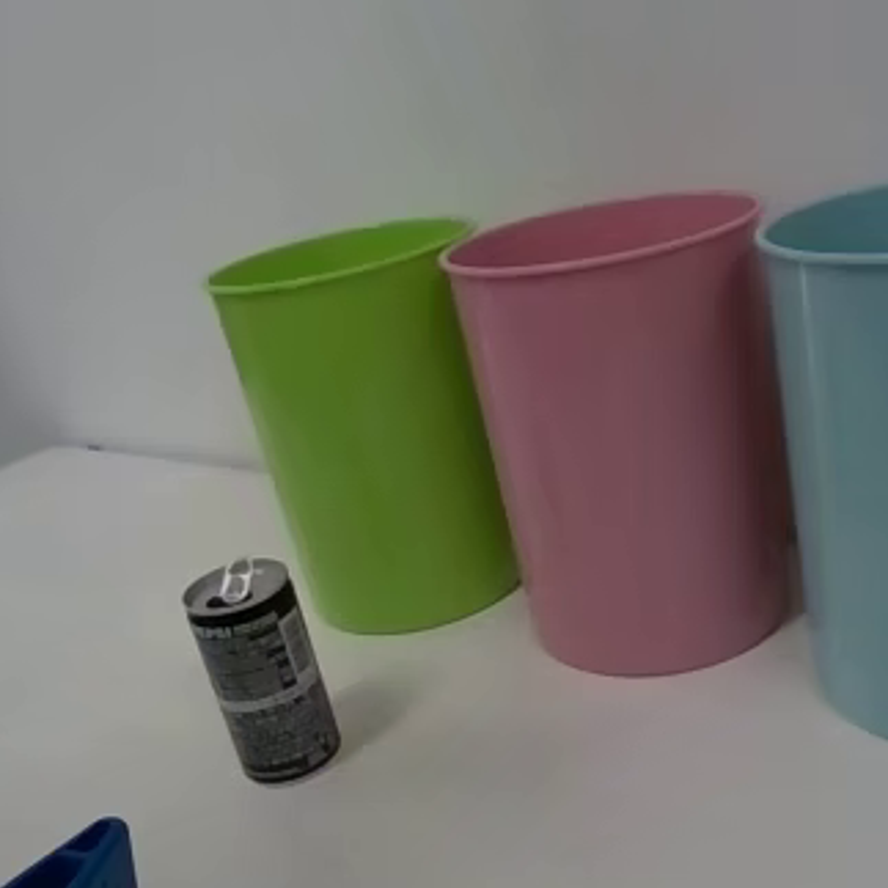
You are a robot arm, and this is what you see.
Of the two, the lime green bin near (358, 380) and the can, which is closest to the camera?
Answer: can
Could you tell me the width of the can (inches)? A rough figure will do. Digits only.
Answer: 2
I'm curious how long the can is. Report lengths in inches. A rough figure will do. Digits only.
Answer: 4
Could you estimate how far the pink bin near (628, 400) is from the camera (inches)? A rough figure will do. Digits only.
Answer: 20
